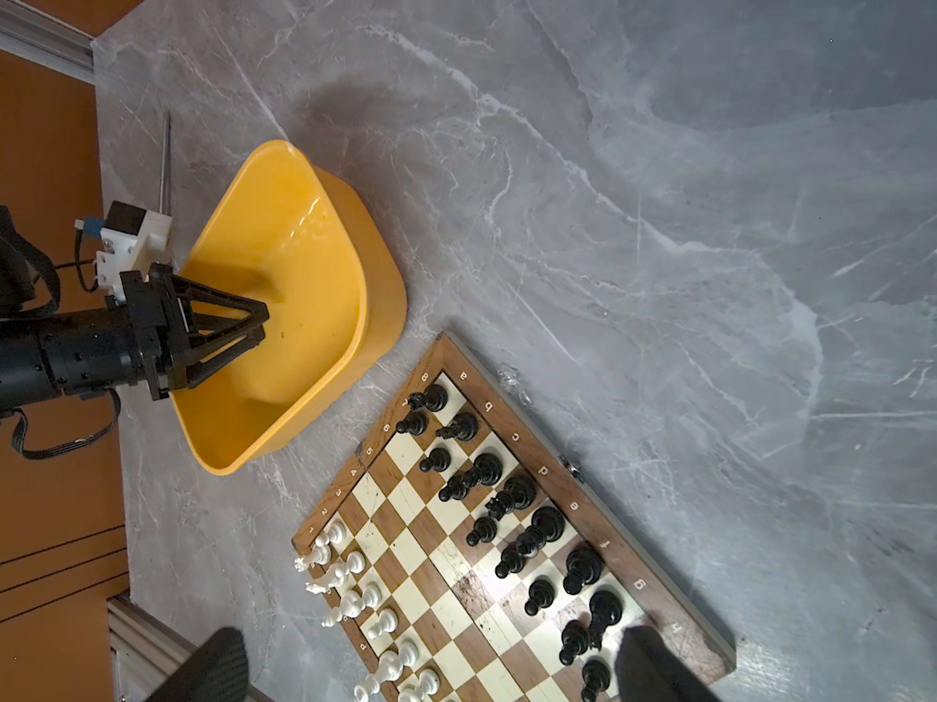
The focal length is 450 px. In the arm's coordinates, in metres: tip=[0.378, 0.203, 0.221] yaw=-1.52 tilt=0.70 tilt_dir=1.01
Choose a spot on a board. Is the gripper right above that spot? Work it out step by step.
Board: at (492, 649)
Going straight down, the gripper lands at: (625, 456)
Error right in the image ~ -0.078 m
Error up in the image ~ -0.131 m
Image right, in the arm's axes = (cos(yaw), sin(yaw)) = (cos(-1.52), sin(-1.52)) = (0.051, -0.999)
Image up, in the arm's axes = (-sin(yaw), cos(yaw)) = (0.999, 0.051)
Move = error right * image right + error up * image up = -0.078 * (0.051, -0.999) + (-0.131) * (0.999, 0.051) = (-0.135, 0.071) m
New position = tip + move = (0.378, 0.203) + (-0.135, 0.071) = (0.243, 0.274) m
Length of the move = sqrt((-0.135)**2 + 0.071**2) = 0.153 m
Lined up (within 0.02 m)? 0.153 >= 0.02, so no
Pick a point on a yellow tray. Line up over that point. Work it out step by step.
Yellow tray: at (290, 248)
Going straight down, the gripper lands at: (625, 456)
Error right in the image ~ -0.277 m
Error up in the image ~ 0.142 m
Image right, in the arm's axes = (cos(yaw), sin(yaw)) = (cos(-1.52), sin(-1.52)) = (0.051, -0.999)
Image up, in the arm's axes = (-sin(yaw), cos(yaw)) = (0.999, 0.051)
Move = error right * image right + error up * image up = -0.277 * (0.051, -0.999) + 0.142 * (0.999, 0.051) = (0.128, 0.284) m
New position = tip + move = (0.378, 0.203) + (0.128, 0.284) = (0.506, 0.487) m
Length of the move = sqrt(0.128**2 + 0.284**2) = 0.312 m
Already lined up (within 0.02 m)? 0.312 >= 0.02, so no
